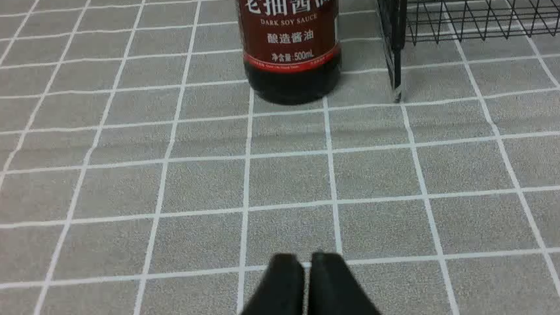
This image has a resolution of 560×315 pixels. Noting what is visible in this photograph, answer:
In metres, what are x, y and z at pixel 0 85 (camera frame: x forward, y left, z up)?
(0.432, 0.201, 0.052)

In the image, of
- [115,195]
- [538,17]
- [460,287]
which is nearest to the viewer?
[460,287]

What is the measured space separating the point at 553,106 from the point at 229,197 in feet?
0.67

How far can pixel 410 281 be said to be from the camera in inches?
10.95

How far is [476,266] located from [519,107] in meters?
0.13

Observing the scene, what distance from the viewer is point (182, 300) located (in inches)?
11.12

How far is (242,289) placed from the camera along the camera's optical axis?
0.28m

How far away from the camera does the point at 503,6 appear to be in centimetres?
45.0

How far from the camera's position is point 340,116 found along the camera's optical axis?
1.222 feet

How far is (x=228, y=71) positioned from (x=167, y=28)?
8.6 cm

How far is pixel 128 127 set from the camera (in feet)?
1.26

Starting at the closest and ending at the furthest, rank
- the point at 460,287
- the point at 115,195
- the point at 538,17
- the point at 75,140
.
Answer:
the point at 460,287
the point at 115,195
the point at 75,140
the point at 538,17

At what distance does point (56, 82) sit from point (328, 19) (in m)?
0.21

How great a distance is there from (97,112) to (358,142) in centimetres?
17.7

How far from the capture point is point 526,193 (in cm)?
31.1

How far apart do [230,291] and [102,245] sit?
7.7 centimetres

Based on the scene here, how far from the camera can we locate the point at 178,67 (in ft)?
1.41

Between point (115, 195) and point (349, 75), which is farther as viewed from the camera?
point (349, 75)

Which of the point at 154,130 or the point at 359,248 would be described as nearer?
the point at 359,248

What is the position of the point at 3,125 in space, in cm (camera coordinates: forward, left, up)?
(39.7, 18.3, 2.2)

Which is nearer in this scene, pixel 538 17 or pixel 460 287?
pixel 460 287

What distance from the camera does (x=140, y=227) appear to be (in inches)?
12.57

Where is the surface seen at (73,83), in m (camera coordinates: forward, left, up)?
(0.427, 0.147, 0.053)
